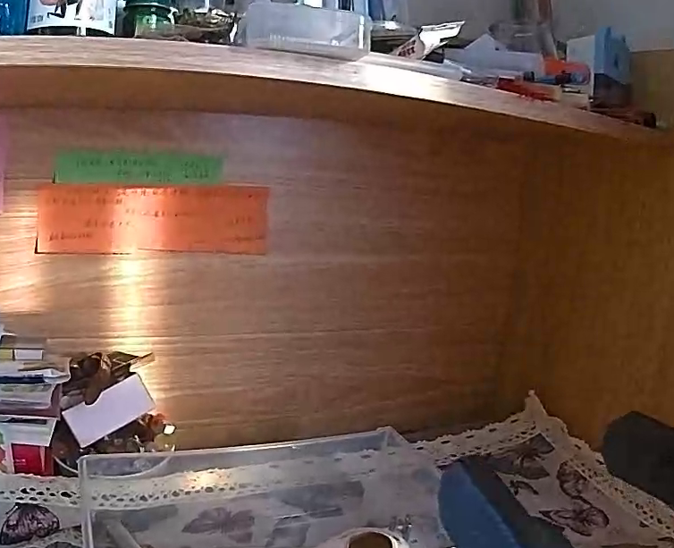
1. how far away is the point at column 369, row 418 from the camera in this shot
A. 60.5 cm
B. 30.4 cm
A.
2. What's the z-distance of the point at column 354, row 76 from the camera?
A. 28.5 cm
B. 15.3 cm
A.
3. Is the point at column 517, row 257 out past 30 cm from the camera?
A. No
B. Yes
B.
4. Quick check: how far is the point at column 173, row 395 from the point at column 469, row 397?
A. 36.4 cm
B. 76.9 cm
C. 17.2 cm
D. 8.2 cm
A.
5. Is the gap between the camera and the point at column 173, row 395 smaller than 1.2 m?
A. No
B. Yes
B.
